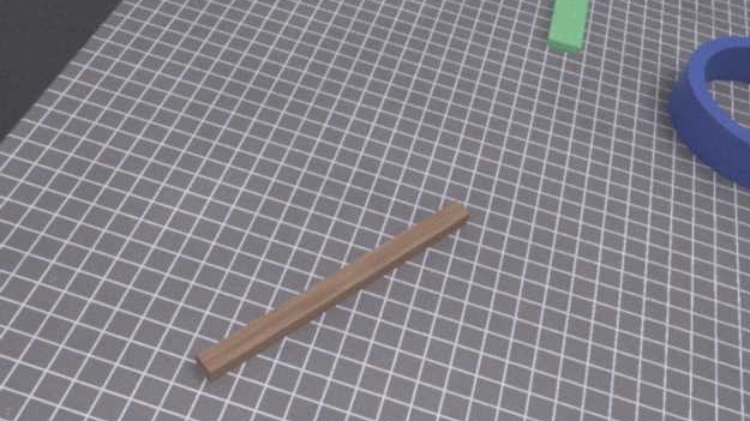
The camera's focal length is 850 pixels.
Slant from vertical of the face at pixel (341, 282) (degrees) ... 89
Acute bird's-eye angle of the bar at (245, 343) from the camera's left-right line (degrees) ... 41
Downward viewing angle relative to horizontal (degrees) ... 49
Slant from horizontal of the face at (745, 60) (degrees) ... 90
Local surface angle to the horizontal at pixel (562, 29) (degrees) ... 0
